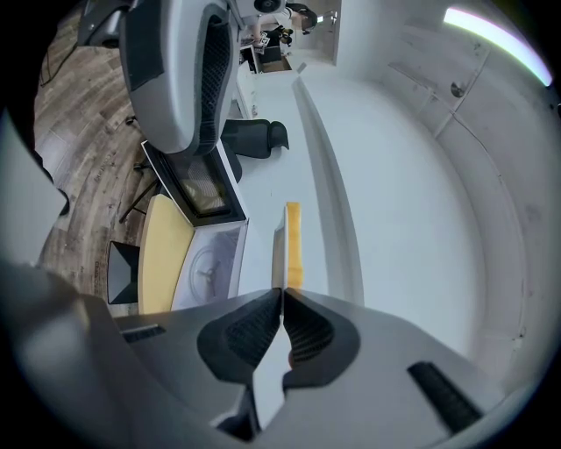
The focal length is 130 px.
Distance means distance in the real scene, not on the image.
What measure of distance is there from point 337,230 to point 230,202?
755mm

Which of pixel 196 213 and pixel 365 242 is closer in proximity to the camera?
pixel 196 213

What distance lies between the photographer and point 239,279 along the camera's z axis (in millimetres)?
350

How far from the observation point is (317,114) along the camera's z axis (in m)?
1.127

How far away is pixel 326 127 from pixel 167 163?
1.245 m

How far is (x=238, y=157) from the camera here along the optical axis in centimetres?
121.5

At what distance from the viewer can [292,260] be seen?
12.9cm

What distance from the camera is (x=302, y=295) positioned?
0.093 m

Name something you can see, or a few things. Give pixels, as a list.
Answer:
- plate (278, 250)

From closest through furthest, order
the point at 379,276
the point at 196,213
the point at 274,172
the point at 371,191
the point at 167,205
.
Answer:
the point at 167,205 < the point at 196,213 < the point at 379,276 < the point at 371,191 < the point at 274,172

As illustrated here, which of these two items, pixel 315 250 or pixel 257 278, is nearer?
pixel 257 278

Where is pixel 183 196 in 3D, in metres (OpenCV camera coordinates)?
(-0.353, -0.097, 0.400)

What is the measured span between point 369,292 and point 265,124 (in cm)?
157.9

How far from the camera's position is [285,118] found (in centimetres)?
134.5

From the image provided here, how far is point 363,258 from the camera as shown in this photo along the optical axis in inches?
26.69

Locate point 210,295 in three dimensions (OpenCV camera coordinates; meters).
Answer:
(-0.308, 0.302, 0.482)

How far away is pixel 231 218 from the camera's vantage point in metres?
0.463

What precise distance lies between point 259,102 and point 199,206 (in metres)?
2.110
